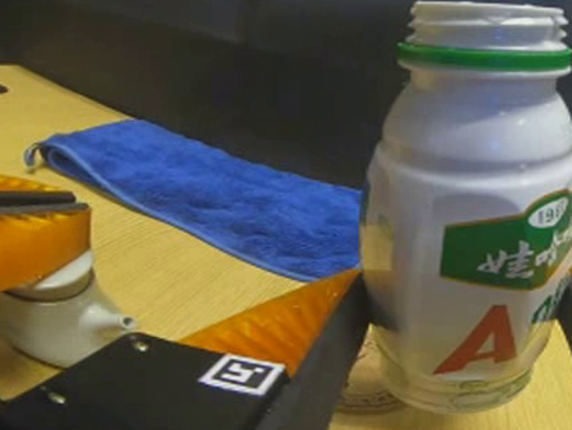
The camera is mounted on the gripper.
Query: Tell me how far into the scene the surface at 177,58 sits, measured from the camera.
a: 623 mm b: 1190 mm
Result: a
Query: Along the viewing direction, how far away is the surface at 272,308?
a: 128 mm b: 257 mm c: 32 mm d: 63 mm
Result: a
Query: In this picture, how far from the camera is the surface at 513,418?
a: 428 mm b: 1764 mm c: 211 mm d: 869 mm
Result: c
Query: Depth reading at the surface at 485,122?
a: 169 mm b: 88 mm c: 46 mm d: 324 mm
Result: b
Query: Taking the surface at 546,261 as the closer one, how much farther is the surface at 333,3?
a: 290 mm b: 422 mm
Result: b
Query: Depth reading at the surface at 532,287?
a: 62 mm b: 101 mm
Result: b
